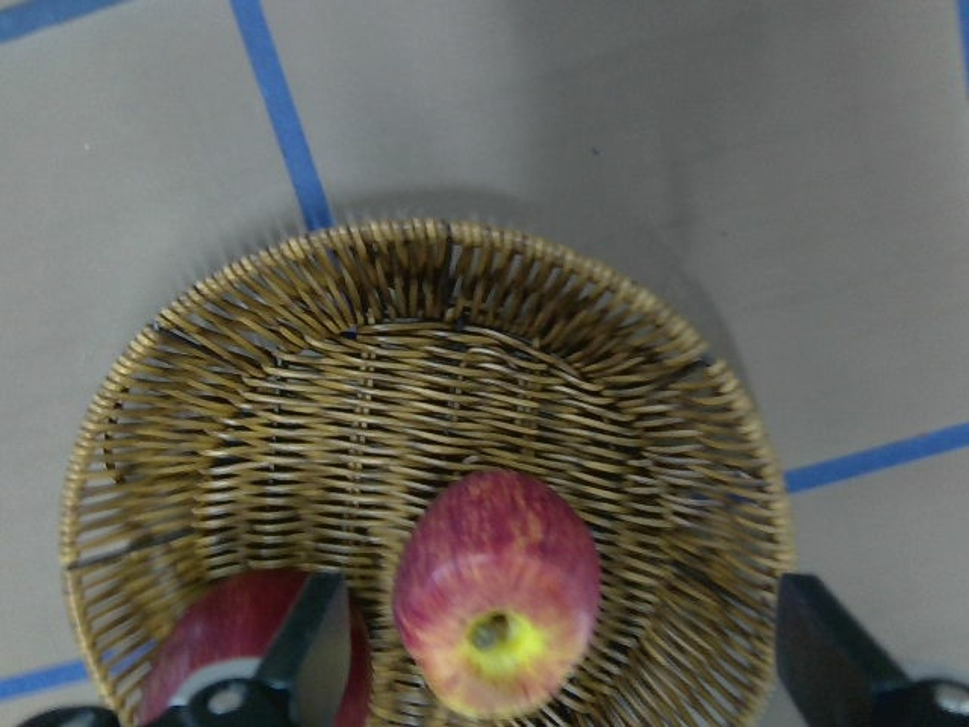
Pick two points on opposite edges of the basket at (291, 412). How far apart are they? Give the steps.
Actual size ≈ 23.6 cm
Edge pixels: (70, 470), (779, 475)
Size in pixels = √((779 − 70)² + (475 − 470)²) = 709 px
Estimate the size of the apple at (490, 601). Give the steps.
Actual size ≈ 7.5 cm
Edge pixels: (429, 686), (564, 501)
Size in pixels = √((564 − 429)² + (686 − 501)²) = 229 px
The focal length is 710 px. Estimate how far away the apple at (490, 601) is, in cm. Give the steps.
Depth = focal length × actual size ÷ size in pixels = 710 × 7.5 ÷ 229 = 23.3 cm
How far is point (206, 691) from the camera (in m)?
0.101
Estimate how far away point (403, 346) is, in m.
0.259
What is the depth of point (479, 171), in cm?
25.1
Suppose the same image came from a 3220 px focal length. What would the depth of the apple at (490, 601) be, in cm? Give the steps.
Depth = focal length × actual size ÷ size in pixels = 3220 × 7.5 ÷ 229 = 105.5 cm
